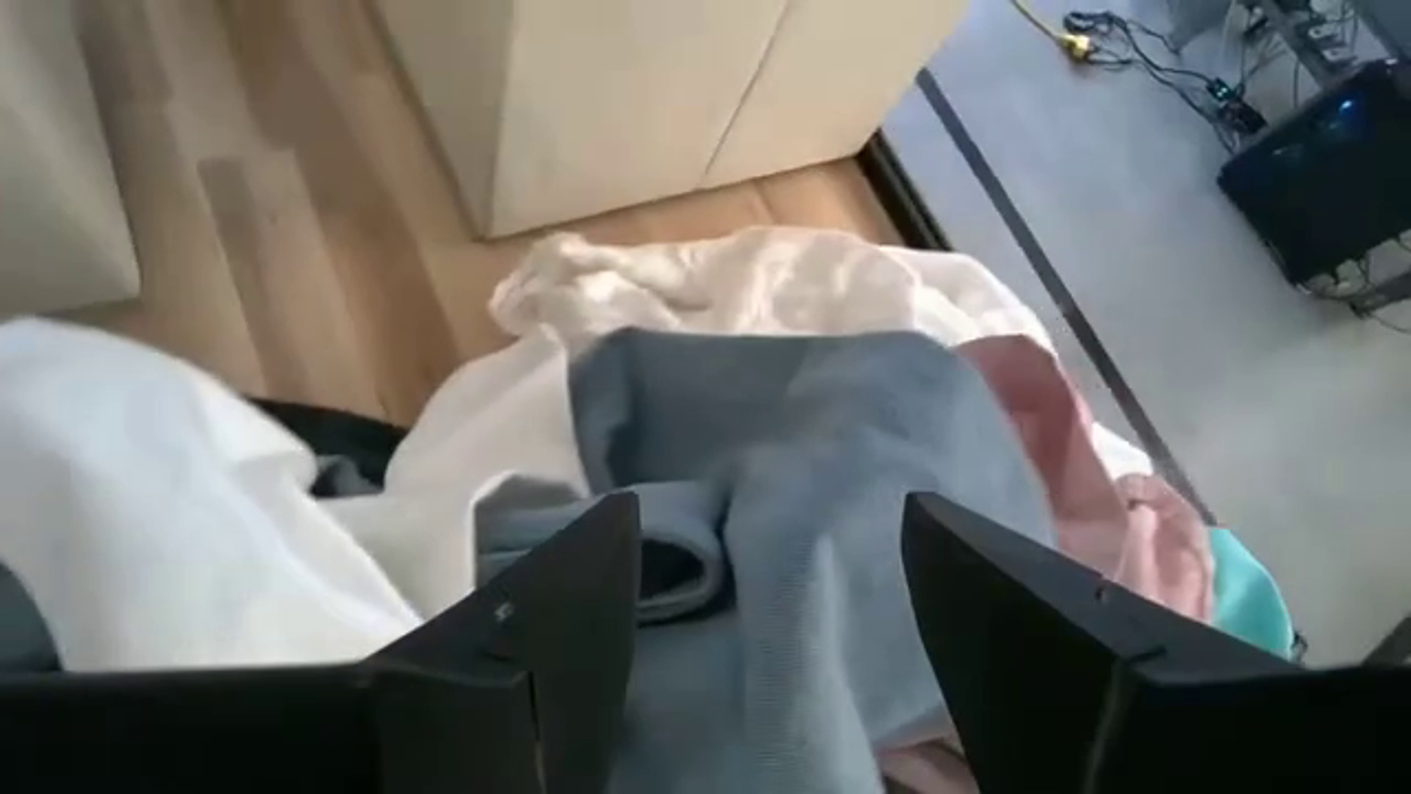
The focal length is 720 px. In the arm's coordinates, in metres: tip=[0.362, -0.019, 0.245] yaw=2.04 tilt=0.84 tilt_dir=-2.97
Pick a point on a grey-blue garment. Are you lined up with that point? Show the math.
Grey-blue garment: pixel (805, 475)
Going straight down, the gripper lands at: (565, 658)
Error right in the picture ≈ 0.036 m
Error up in the picture ≈ 0.032 m
Picture right, in the arm's axes = (cos(yaw), sin(yaw)) = (cos(2.04), sin(2.04)) = (-0.452, 0.892)
Picture up, in the arm's axes = (-sin(yaw), cos(yaw)) = (-0.892, -0.452)
Move = error right * picture right + error up * picture up = 0.036 * (-0.452, 0.892) + 0.032 * (-0.892, -0.452) = (-0.045, 0.018) m
Goal = tip + move = (0.362, -0.019) + (-0.045, 0.018) = (0.317, -0.001) m
Length of the move = sqrt((-0.045)^2 + 0.018^2) = 0.048 m
Lined up (within 0.02 m)? 0.048 >= 0.02, so no
